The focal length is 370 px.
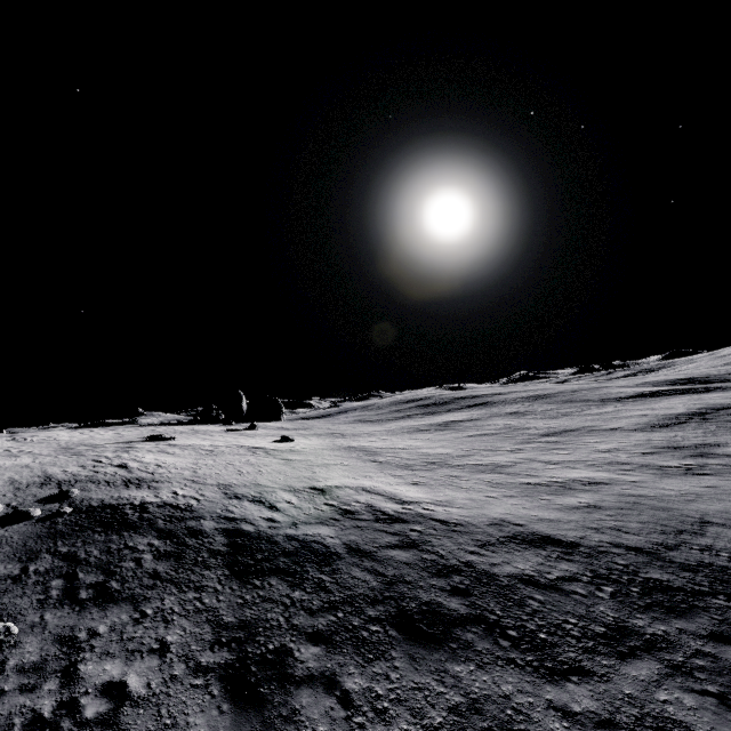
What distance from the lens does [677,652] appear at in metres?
7.93

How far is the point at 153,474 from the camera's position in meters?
20.1

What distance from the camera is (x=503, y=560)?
1208 centimetres

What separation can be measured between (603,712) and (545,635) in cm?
199

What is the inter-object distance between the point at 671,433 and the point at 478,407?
45.0 m

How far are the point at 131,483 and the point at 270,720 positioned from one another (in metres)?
15.2

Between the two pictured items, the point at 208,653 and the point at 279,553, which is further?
the point at 279,553

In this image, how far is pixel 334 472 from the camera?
23.3 meters

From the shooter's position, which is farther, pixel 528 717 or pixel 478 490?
pixel 478 490

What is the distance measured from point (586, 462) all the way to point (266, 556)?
67.4ft

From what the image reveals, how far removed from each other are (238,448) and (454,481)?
19849mm

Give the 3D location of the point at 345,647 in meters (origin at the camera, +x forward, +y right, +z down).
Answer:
(8.70, -0.48, 6.70)

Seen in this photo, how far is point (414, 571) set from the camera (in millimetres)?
11641

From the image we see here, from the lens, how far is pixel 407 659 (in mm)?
8312

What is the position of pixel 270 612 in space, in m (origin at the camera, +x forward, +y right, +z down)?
(9.88, -2.58, 6.69)

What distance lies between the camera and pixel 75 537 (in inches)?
521

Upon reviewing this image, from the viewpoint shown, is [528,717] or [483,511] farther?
[483,511]

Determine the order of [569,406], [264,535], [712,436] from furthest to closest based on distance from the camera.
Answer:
[569,406]
[712,436]
[264,535]

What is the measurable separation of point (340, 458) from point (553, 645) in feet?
69.3

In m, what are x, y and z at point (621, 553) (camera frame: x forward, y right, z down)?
(12.00, 8.42, 6.17)

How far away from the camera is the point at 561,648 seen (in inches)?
328

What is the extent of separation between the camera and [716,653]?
25.6ft

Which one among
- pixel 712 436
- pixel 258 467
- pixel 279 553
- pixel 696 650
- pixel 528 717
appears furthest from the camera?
pixel 712 436
